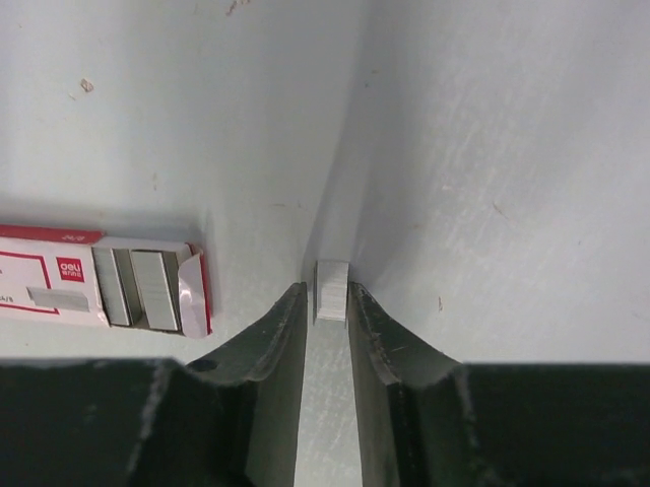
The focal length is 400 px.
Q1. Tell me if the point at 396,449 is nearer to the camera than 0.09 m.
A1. yes

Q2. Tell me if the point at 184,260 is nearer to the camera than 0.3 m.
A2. yes

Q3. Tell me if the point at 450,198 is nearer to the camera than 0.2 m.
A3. yes

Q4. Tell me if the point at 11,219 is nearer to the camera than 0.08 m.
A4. no

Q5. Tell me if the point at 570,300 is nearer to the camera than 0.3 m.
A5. yes

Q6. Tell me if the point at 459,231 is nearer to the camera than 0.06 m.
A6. no

